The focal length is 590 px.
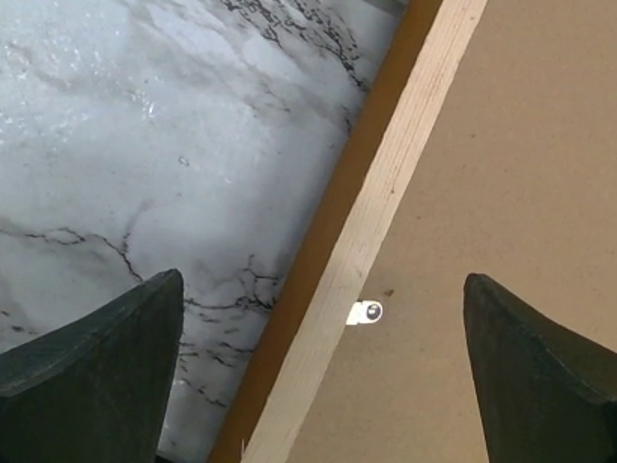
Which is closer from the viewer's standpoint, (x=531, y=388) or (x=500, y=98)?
(x=531, y=388)

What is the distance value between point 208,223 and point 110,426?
3.74 inches

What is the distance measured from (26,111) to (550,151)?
0.575 feet

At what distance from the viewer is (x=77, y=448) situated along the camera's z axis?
0.095 metres

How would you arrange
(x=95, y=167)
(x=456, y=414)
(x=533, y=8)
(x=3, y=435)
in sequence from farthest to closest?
1. (x=456, y=414)
2. (x=533, y=8)
3. (x=95, y=167)
4. (x=3, y=435)

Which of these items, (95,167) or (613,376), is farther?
(95,167)

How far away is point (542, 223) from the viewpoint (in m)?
0.220

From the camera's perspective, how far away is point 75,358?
94 mm

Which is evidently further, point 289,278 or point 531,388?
point 289,278

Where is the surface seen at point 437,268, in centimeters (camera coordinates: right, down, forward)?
(4.5, 1.3, 20.4)

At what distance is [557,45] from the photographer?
0.678ft

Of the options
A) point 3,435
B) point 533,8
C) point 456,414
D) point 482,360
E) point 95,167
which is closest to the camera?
point 3,435

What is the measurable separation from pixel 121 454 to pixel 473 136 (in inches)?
5.77

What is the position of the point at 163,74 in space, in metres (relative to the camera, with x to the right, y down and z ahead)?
(-0.044, -0.048, 0.182)

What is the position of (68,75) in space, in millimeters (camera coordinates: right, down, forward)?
(-68, -45, 171)

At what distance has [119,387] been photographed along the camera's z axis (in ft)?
0.364

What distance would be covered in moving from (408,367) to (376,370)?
1.3 cm

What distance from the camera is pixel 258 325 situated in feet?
0.677

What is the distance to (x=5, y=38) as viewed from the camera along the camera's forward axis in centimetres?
16.3

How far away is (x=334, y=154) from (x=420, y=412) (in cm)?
9.9

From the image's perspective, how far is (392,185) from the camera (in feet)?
0.572

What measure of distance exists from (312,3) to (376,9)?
0.086 ft

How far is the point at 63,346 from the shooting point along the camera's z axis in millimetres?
99
